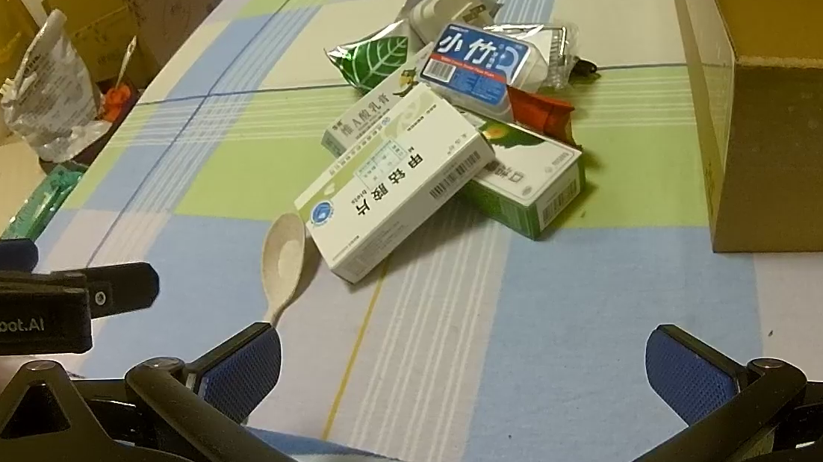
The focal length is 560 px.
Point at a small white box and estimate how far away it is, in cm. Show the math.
Pixel: (421, 151)
Opposite edges: (317, 246), (461, 116)
Span in pixels = √((461 − 317)² + (246 − 116)²) = 194 px
Real span ≈ 11.9 cm
Distance from the camera = focal length × real span ÷ span in pixels = 560 × 11.9 ÷ 194 = 34.4 cm
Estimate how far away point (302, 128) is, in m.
0.480
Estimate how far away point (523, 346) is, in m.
0.287
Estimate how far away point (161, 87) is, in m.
0.611
